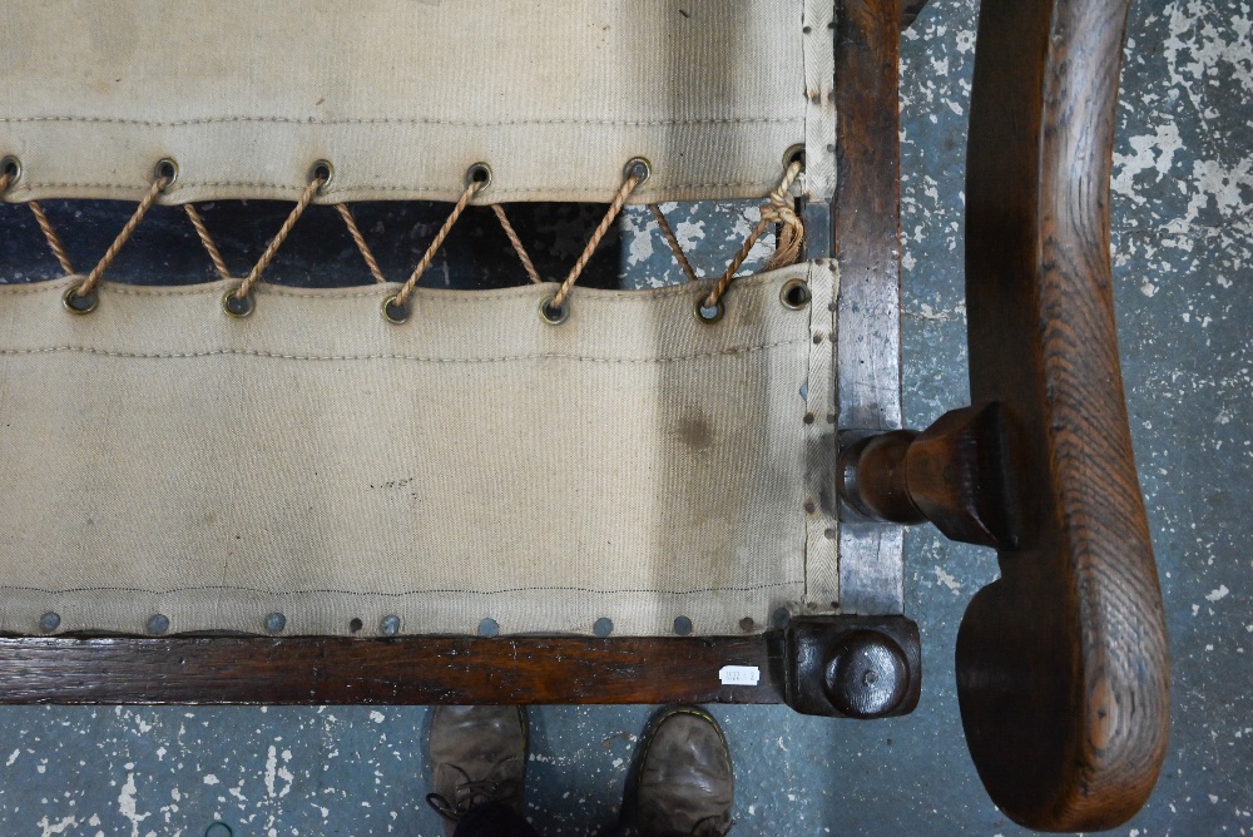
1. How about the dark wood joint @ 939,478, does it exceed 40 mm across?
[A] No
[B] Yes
[B]
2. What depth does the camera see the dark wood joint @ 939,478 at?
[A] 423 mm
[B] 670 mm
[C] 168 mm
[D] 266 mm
[B]
